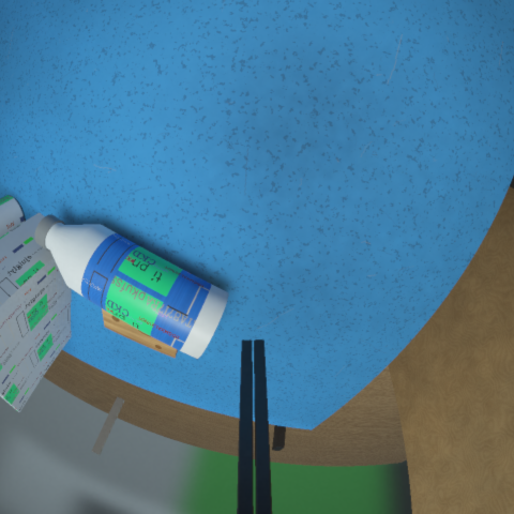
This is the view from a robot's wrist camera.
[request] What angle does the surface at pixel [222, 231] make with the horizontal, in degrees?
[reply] 0
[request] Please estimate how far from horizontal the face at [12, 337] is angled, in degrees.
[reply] 90
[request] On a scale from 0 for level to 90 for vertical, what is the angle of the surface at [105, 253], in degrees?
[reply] 68
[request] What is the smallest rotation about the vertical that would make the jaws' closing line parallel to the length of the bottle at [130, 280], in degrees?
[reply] 28
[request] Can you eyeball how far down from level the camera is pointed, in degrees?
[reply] 58
